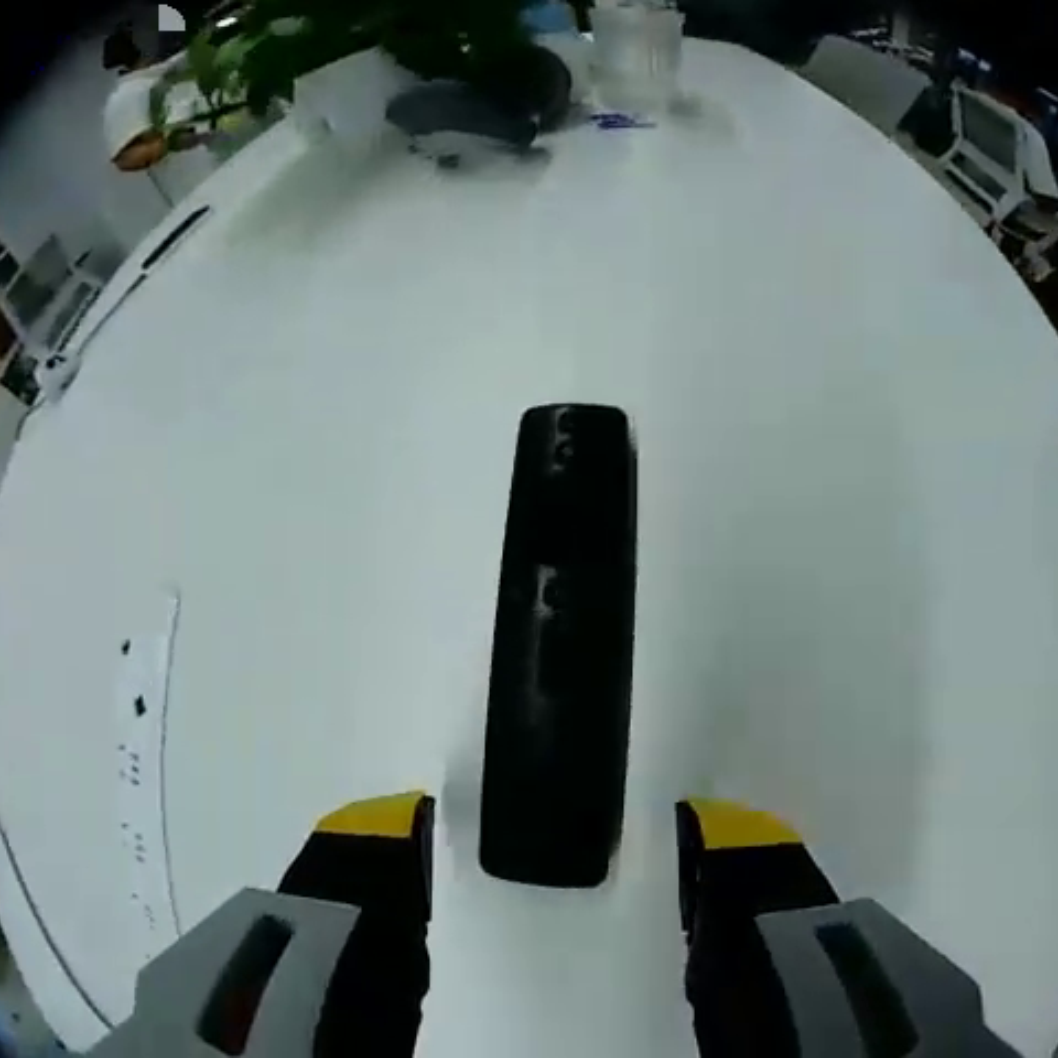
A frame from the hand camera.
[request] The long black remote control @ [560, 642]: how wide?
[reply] 3.8 cm
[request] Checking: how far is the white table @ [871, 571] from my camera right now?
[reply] 15.0 cm
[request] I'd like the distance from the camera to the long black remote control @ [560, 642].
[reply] 12.5 cm
